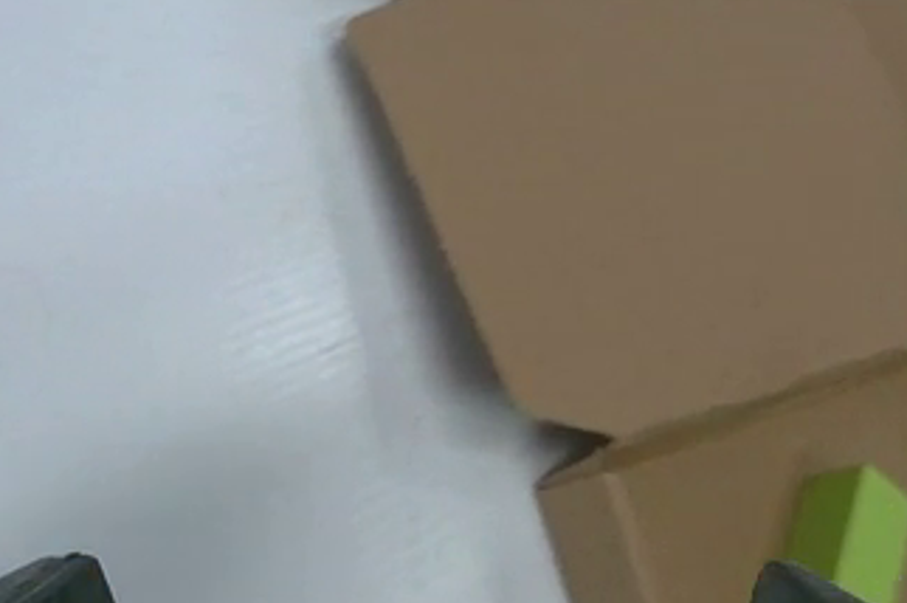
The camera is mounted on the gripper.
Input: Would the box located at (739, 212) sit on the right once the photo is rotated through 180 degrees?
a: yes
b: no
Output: b
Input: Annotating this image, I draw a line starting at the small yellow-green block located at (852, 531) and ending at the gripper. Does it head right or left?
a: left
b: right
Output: a
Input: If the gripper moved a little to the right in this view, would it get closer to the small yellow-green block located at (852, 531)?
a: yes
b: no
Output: a
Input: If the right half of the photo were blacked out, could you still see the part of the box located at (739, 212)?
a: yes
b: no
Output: b
